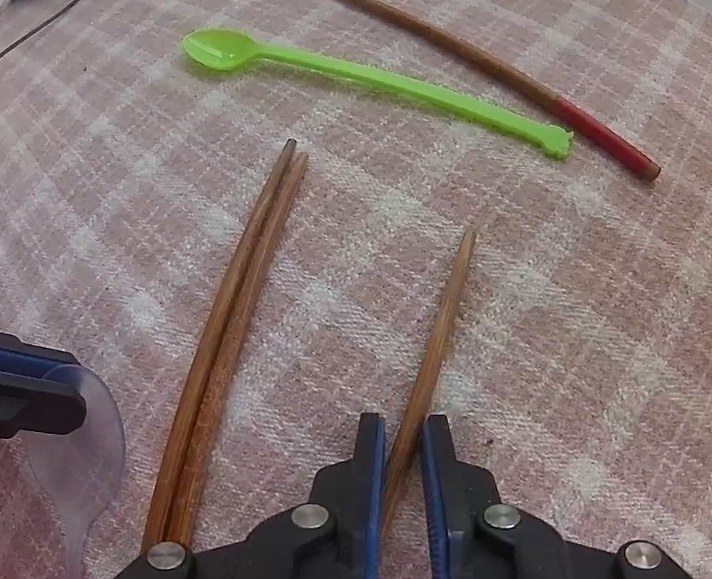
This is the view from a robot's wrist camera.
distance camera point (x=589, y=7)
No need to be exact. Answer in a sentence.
The picture puts point (x=589, y=7) at a depth of 18 cm.
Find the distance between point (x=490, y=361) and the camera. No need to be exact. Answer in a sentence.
Point (x=490, y=361) has a depth from the camera of 13 cm.
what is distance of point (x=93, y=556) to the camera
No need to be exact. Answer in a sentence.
From where the picture was taken, point (x=93, y=556) is about 12 cm away.
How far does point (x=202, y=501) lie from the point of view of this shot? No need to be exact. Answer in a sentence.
The camera is separated from point (x=202, y=501) by 13 cm.
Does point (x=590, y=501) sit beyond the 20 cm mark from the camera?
no
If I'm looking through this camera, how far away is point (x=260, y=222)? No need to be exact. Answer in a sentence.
The picture puts point (x=260, y=222) at a depth of 15 cm.
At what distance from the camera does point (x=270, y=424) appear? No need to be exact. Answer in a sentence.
The depth of point (x=270, y=424) is 13 cm.
